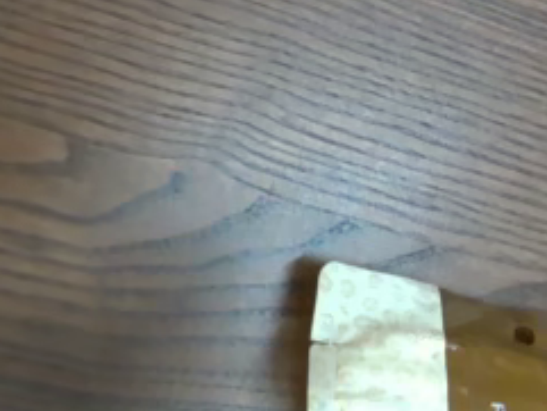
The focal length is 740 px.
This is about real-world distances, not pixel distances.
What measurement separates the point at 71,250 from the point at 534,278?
0.168 metres

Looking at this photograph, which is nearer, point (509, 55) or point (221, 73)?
point (221, 73)

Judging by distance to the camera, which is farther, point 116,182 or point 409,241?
point 409,241

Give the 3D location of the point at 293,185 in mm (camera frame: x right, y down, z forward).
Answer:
(7, -7, 260)

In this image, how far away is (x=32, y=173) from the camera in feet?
0.795

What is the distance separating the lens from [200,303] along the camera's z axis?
9.97 inches

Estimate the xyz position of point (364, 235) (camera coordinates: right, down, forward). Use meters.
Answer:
(0.032, 0.011, 0.265)

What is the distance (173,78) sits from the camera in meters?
0.252

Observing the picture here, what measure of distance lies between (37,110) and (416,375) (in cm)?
14.9

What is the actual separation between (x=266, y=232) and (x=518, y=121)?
0.101m

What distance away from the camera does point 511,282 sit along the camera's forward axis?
27.6 cm

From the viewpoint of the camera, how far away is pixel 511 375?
242mm

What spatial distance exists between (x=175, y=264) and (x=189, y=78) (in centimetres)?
6.3

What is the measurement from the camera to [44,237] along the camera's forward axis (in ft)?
0.797

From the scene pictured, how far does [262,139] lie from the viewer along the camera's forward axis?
0.258 metres

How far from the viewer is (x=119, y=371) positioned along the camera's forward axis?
0.248m

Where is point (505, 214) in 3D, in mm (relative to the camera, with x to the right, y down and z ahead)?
(84, 4, 275)

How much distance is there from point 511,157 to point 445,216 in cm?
3.3

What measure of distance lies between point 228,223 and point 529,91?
120 millimetres

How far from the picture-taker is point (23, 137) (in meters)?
0.242
